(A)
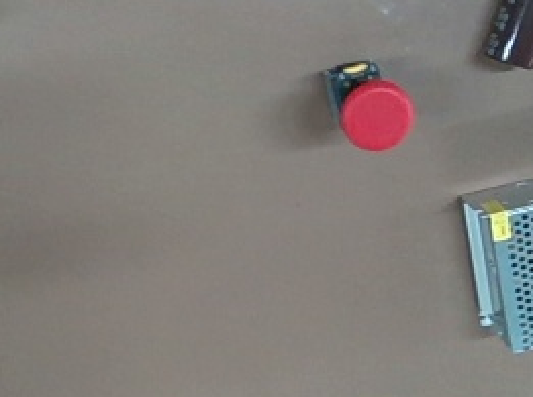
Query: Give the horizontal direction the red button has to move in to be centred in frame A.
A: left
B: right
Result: A
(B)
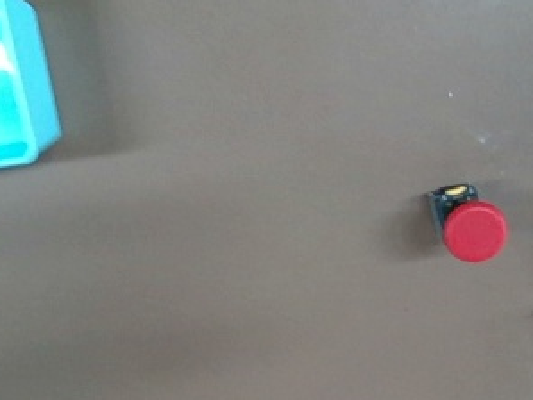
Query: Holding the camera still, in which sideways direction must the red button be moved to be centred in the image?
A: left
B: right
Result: A
